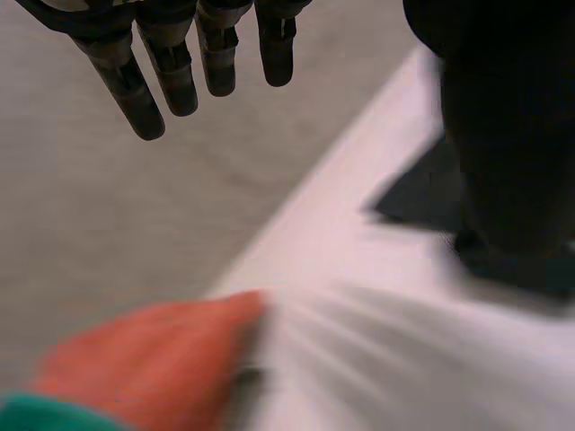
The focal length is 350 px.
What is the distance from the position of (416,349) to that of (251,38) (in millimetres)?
655

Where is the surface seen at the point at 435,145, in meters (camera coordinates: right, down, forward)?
(0.174, -0.087, 0.416)

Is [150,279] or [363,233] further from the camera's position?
[150,279]

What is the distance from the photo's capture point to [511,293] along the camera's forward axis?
21.9 centimetres

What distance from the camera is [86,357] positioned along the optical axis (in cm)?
34.1

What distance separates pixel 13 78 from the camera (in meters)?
0.54

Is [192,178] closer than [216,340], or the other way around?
[216,340]

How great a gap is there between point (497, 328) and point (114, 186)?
580 millimetres

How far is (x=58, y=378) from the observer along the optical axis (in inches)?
13.00

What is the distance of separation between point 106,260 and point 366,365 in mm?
492

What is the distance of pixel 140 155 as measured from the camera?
0.61m

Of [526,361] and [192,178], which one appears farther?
[192,178]

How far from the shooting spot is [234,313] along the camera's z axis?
33.2 cm

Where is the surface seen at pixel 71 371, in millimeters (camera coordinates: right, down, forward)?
(-205, 145, 331)

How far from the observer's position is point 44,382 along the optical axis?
337 millimetres

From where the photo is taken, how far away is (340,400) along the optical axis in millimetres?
249

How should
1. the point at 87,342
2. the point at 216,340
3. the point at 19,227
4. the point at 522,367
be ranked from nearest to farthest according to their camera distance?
the point at 522,367 → the point at 216,340 → the point at 87,342 → the point at 19,227

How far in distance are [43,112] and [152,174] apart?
185 mm

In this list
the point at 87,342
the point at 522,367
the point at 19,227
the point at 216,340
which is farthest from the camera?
the point at 19,227

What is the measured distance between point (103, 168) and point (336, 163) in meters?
0.40

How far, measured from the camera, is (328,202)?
539 millimetres

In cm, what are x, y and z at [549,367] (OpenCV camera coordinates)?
(13.3, 7.6, 17.8)

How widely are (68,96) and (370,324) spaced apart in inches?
22.87
